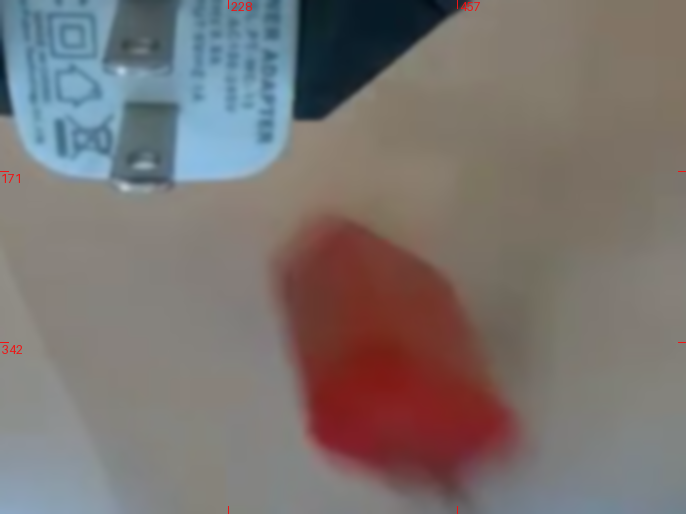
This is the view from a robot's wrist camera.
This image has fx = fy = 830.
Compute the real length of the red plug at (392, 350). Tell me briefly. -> Probably 0.072 metres.
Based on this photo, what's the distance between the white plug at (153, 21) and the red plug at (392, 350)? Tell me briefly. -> I get 0.106 metres.
